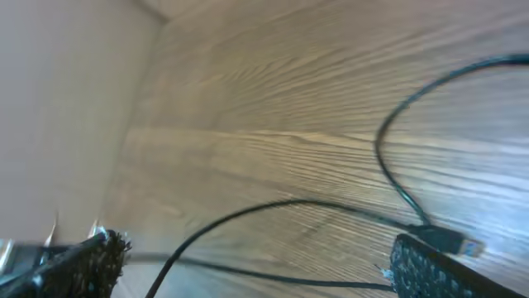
Before grasping the silvery USB plug @ [464, 245], does the gripper need to go left? Write 1 for yes and 0 for no.
0

How far must you still advance to be level with the silvery USB plug @ [464, 245] in m?
0.091 metres

